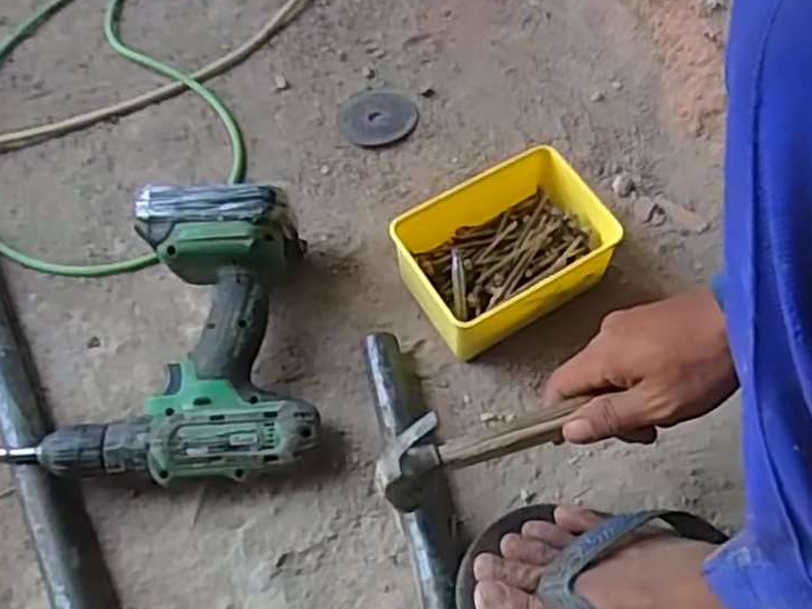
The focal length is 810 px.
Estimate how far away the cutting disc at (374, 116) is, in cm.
78.9
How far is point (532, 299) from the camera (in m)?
0.611
